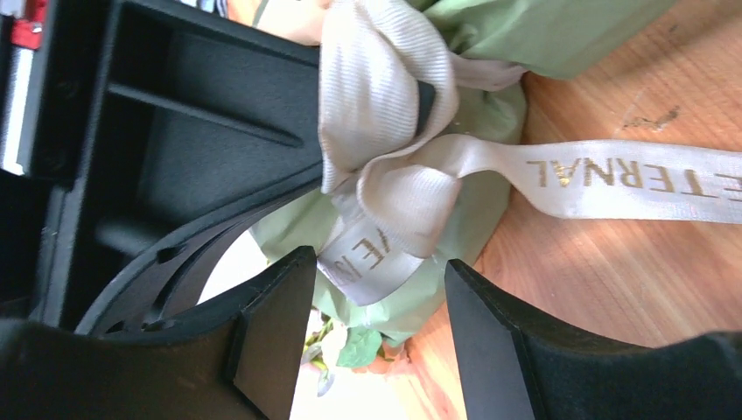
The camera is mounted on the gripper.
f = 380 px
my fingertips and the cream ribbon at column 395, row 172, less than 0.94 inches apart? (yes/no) No
